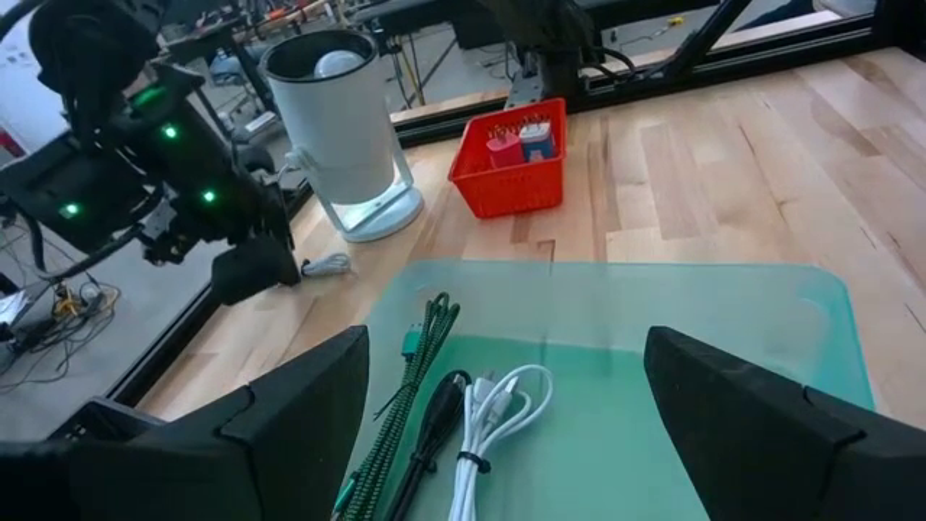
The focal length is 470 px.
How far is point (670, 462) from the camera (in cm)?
24.0
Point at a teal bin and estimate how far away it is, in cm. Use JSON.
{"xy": [565, 317], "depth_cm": 34.1}
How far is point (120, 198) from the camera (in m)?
0.338
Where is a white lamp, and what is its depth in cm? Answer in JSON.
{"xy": [320, 65], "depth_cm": 44.1}
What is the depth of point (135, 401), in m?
0.407
